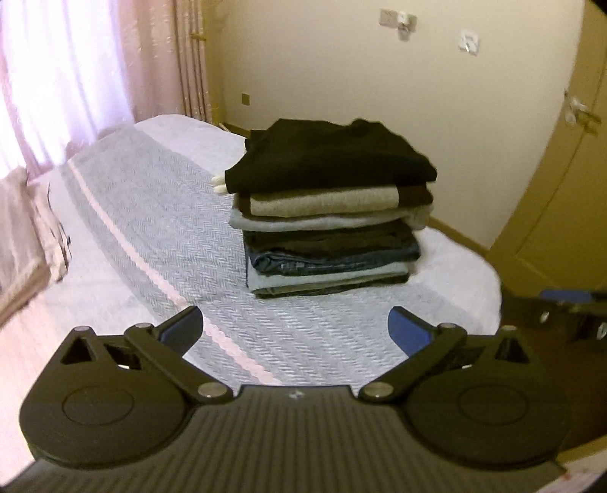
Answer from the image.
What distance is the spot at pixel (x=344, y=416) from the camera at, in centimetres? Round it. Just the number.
6
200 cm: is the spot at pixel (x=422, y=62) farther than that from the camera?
no
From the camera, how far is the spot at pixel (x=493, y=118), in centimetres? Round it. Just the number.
90
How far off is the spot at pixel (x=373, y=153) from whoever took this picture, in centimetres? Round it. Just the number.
31
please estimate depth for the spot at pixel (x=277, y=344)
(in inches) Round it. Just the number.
15
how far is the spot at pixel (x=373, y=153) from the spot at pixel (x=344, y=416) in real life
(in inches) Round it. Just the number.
12
